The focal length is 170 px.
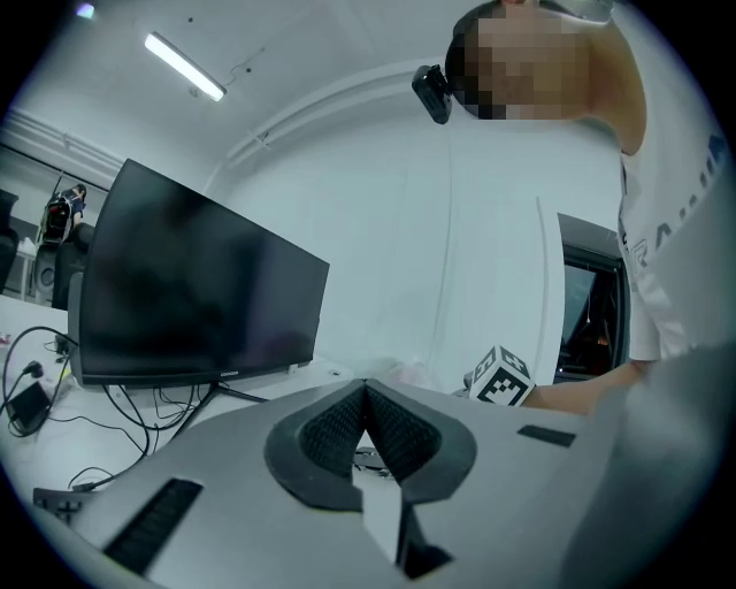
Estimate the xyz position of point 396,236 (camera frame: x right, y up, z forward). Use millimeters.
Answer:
(173, 342, 972)

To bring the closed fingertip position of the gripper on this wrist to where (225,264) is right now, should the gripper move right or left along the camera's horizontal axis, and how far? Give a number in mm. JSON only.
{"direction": "left", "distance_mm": 301}

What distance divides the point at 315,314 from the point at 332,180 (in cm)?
125.3

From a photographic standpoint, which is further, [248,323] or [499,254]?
[499,254]

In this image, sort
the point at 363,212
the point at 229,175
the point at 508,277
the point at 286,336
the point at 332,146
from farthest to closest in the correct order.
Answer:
1. the point at 229,175
2. the point at 332,146
3. the point at 363,212
4. the point at 508,277
5. the point at 286,336

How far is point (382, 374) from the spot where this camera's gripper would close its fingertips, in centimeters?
54.6

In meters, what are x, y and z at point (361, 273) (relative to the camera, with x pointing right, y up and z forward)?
(-0.028, 0.131, 1.024)

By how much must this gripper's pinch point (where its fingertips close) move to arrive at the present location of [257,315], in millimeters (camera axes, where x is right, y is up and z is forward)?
(-279, 2, 279)

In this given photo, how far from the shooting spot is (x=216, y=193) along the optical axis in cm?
210.4

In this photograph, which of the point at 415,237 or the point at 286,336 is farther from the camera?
the point at 415,237

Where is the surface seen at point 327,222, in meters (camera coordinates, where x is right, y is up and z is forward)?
(-0.290, 0.539, 1.216)

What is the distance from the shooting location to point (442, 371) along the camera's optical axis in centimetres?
75.9

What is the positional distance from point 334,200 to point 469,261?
1.049m

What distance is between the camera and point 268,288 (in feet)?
1.346

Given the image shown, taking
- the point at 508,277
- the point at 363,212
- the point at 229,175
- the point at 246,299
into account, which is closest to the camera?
the point at 246,299

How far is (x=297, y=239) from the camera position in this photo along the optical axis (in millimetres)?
1318

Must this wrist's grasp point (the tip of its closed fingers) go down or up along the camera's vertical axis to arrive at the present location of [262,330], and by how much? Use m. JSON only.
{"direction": "down", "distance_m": 0.039}

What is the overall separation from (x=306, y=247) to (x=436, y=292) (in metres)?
0.975

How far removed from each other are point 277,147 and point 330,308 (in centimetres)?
264.4

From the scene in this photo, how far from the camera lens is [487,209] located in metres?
0.779

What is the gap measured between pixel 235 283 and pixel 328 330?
764 millimetres

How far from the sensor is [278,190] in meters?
1.627

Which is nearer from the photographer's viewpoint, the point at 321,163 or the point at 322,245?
the point at 322,245

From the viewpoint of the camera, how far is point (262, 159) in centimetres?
210.7

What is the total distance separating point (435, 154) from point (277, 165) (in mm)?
1983

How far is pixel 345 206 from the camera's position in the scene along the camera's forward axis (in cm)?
117.2

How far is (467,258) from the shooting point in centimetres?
79.4
